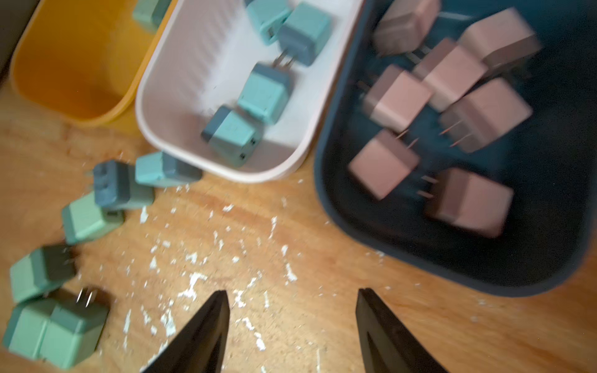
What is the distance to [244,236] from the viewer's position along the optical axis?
21.6cm

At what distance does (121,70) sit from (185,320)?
0.984 ft

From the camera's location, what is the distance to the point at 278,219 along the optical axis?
21.4 centimetres

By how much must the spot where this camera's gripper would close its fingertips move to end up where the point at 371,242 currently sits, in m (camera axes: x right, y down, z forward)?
(0.051, -0.014, 0.040)

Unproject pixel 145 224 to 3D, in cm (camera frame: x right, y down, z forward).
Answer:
(-16.5, 4.5, 23.6)

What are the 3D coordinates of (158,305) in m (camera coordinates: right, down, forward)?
(-0.139, 0.120, 0.218)

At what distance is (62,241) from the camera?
24.9 centimetres

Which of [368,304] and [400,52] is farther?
[400,52]

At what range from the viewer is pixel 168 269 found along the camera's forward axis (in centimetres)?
22.3

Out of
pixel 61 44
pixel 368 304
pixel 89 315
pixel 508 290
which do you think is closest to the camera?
pixel 368 304

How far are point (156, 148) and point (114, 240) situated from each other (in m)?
0.109

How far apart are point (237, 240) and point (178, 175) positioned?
0.083 metres

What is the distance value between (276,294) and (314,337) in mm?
48

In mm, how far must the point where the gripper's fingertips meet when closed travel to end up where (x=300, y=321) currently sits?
122

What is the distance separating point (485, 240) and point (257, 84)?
24.5cm

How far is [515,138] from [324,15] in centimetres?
20.7

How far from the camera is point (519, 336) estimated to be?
6.59 inches

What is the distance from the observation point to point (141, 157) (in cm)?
20.4

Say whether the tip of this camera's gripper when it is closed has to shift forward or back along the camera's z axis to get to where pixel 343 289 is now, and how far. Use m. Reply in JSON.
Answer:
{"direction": "forward", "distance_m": 0.098}

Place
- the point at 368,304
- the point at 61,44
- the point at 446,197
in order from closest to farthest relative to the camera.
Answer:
the point at 368,304 → the point at 446,197 → the point at 61,44

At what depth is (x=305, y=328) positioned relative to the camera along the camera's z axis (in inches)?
7.59

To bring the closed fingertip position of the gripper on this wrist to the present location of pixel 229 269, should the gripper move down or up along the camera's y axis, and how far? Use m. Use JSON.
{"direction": "down", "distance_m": 0.032}

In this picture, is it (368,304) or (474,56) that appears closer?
(368,304)

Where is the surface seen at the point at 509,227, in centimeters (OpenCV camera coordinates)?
(17.2, 3.4, 16.5)

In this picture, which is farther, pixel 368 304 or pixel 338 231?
pixel 338 231

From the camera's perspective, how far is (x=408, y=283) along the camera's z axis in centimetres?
18.6

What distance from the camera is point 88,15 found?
26.3cm
